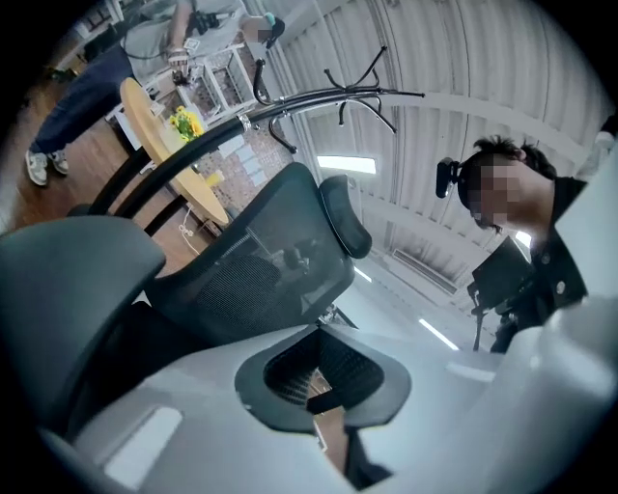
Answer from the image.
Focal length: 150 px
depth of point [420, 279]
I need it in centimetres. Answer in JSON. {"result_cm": 230.7}
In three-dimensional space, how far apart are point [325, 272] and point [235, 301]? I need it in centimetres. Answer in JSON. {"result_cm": 29.4}
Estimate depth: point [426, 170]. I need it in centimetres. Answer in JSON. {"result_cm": 143.7}
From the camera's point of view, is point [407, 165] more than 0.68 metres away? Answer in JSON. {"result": true}
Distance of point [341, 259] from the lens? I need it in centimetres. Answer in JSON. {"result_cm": 53.4}
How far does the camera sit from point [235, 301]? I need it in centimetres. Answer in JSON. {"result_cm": 30.8}
